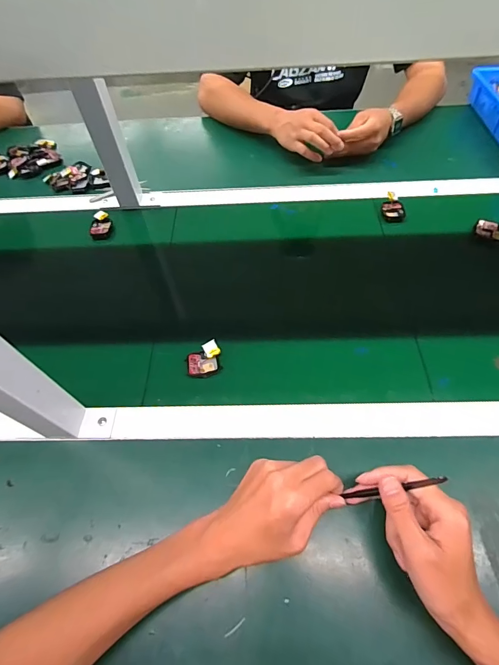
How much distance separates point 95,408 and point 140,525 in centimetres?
15.3

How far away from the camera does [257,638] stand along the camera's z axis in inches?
12.81

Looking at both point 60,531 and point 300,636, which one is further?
point 60,531

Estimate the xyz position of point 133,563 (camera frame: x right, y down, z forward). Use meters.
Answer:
(-0.108, 0.215, 0.328)

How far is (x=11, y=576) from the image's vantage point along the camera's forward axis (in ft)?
1.17

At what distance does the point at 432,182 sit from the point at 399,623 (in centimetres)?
67.4

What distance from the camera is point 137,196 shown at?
64.7 cm

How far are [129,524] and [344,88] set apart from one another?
3.508 ft

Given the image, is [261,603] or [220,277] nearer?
[261,603]

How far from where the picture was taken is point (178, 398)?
46.0 centimetres

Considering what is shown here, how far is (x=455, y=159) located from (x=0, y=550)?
936mm

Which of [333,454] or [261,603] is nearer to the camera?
[261,603]

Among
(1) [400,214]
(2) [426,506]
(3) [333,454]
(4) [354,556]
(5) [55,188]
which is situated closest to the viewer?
(2) [426,506]

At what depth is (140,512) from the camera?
0.38 meters

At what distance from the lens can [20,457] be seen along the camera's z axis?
16.52 inches

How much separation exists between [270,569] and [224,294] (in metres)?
0.65

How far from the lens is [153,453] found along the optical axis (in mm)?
412

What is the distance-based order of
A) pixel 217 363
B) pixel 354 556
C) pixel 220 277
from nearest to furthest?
1. pixel 354 556
2. pixel 217 363
3. pixel 220 277

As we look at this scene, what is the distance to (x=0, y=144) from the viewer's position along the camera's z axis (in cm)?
86.2

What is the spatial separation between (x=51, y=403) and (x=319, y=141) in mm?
602

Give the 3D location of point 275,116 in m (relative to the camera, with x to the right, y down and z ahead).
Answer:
(0.053, -0.430, 0.701)

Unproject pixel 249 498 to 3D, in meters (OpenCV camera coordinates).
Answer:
(0.000, 0.160, 0.338)

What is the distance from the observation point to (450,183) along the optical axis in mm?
655
